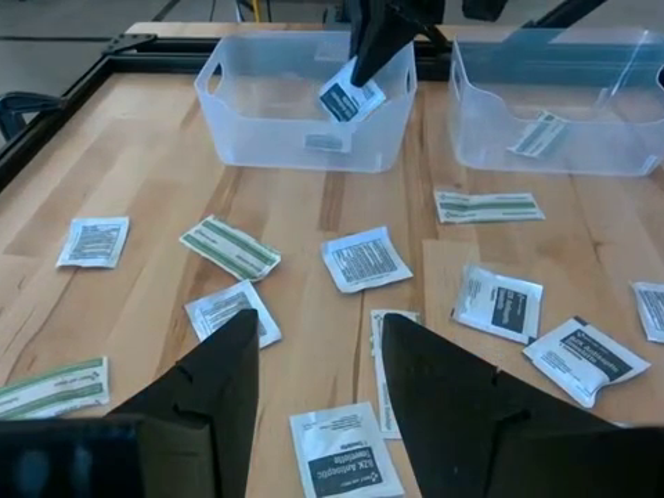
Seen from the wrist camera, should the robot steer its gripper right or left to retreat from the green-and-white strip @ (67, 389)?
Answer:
right
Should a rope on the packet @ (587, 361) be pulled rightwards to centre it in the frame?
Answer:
no
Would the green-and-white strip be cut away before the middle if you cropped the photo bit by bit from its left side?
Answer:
yes
